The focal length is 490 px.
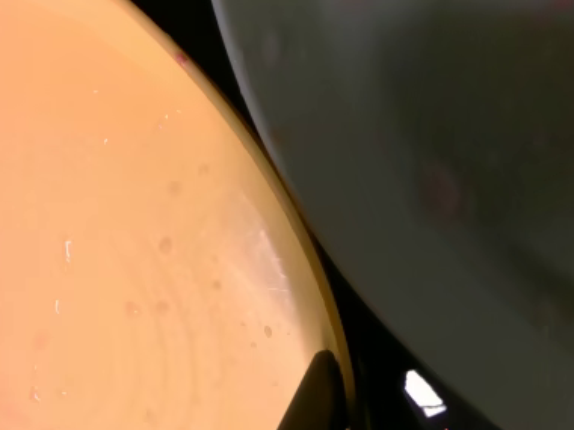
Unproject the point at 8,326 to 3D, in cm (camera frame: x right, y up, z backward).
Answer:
(-6.6, -2.7, -12.4)

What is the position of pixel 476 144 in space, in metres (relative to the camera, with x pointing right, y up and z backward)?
(0.031, 0.011, -0.076)

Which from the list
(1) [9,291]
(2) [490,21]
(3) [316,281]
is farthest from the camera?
(1) [9,291]

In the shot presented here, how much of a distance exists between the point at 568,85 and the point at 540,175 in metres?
0.014

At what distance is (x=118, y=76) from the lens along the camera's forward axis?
93mm

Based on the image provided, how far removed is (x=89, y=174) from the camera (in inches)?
4.04

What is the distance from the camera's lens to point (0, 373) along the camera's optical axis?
0.130 meters

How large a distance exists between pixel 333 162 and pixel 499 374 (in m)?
0.046

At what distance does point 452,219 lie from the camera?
0.079 metres

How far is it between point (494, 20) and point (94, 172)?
0.260 ft

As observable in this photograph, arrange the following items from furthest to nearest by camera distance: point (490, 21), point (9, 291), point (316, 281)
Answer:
point (9, 291), point (316, 281), point (490, 21)

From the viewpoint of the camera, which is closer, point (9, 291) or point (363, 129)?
point (363, 129)

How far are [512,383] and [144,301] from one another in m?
0.075

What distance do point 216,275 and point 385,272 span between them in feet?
0.120

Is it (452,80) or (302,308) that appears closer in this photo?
(452,80)

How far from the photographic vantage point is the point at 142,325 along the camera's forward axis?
11.1 cm

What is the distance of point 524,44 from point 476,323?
0.045 meters

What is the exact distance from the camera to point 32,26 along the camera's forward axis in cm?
9.6

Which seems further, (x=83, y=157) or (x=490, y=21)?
(x=83, y=157)

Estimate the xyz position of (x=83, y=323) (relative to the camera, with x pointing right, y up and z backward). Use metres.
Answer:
(-0.045, -0.025, -0.116)

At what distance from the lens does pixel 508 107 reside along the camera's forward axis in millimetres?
73

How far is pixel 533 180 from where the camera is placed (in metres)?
0.076

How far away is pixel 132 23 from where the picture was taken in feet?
0.289
